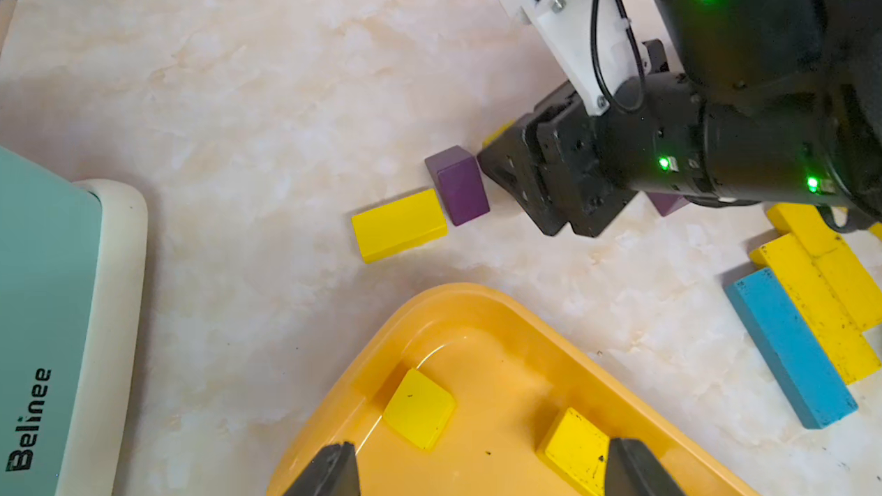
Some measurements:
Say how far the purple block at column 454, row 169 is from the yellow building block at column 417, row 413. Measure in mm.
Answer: 147 mm
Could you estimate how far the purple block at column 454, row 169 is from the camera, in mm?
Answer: 322 mm
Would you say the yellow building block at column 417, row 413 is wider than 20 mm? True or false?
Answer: true
